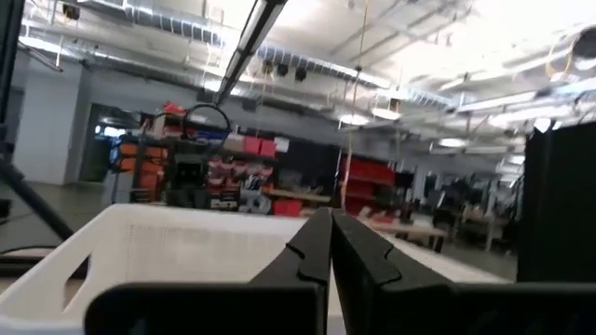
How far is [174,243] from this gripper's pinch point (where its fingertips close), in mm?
332

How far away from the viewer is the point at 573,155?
5.932ft

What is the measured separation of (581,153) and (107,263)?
2.388m

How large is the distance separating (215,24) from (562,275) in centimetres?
371.2

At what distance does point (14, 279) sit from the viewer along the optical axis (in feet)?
1.893

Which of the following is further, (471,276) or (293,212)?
(293,212)

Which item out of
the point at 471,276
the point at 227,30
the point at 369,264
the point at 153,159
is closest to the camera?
the point at 369,264

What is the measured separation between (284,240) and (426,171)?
4974 mm

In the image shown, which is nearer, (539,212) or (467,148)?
(539,212)

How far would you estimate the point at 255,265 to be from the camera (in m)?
0.422

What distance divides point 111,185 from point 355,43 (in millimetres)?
3003

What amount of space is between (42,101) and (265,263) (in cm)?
582.4

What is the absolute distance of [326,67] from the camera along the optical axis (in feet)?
13.015

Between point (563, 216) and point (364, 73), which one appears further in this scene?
point (364, 73)

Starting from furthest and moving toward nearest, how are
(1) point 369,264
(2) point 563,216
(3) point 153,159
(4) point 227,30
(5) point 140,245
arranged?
1. (4) point 227,30
2. (3) point 153,159
3. (2) point 563,216
4. (5) point 140,245
5. (1) point 369,264

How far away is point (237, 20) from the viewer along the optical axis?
3.323 meters

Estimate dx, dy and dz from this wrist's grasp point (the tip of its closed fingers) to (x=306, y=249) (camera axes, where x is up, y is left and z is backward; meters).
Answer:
(-0.001, 0.009, 0.038)

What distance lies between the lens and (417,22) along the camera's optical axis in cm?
311.0

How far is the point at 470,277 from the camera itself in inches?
11.50

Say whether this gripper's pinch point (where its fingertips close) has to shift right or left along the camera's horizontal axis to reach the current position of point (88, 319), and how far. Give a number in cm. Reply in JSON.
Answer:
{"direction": "left", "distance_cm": 3.6}

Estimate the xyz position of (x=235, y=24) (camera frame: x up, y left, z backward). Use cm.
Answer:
(162.8, 72.2, -337.3)

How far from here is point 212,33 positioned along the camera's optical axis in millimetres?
3403

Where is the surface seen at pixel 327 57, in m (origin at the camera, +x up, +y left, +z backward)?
(1.466, -0.367, -3.932)

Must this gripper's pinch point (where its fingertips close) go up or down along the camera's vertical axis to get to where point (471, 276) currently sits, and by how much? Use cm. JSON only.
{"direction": "down", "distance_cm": 8.7}

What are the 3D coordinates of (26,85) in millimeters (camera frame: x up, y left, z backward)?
(1286, 4169, -4560)

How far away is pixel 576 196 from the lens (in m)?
1.759

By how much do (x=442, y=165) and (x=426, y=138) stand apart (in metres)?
0.521
